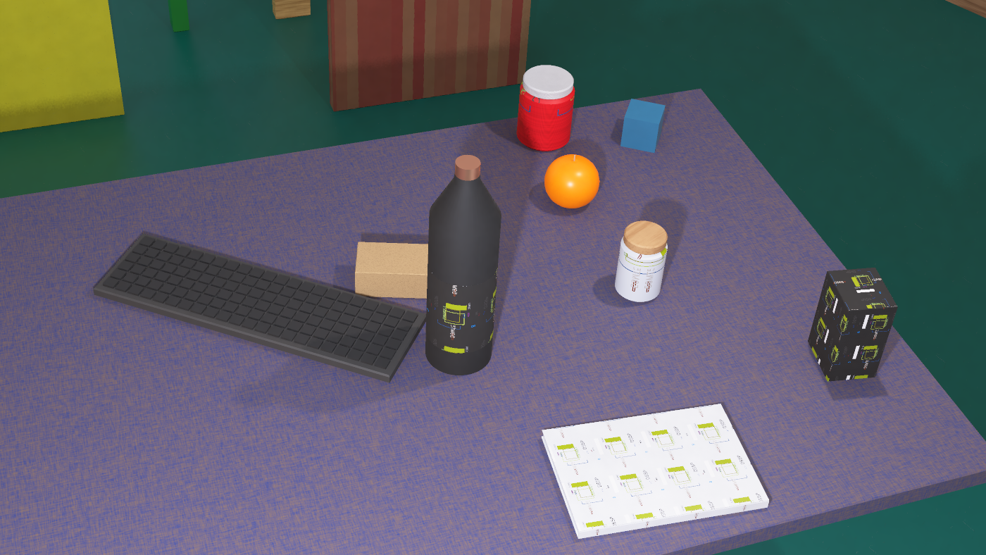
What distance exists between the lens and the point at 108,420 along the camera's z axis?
172.3 cm

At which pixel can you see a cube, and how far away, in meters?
(642,125), 2.186 meters

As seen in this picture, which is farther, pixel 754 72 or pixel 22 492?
pixel 754 72

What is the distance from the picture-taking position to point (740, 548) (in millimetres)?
2547

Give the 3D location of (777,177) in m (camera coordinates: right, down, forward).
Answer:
(0.696, -0.244, 3.416)

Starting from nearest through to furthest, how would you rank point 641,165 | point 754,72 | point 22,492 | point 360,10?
1. point 22,492
2. point 641,165
3. point 360,10
4. point 754,72

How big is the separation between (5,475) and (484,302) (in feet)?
1.998

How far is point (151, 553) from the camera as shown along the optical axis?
61.99 inches

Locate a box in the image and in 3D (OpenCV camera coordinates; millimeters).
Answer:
(851,324), at (457, 60, 1775)

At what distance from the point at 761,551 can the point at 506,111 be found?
1455mm

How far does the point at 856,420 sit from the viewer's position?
70.50 inches

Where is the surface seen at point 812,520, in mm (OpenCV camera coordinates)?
(384, 293, 1677)

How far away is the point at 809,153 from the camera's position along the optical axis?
3502 mm

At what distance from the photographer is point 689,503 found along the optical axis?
1654 millimetres

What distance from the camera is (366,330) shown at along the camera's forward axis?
6.064 ft

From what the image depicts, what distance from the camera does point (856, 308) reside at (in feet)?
5.779

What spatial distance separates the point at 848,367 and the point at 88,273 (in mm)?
1037

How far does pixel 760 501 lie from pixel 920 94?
235.3cm

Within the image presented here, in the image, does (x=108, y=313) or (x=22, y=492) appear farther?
(x=108, y=313)
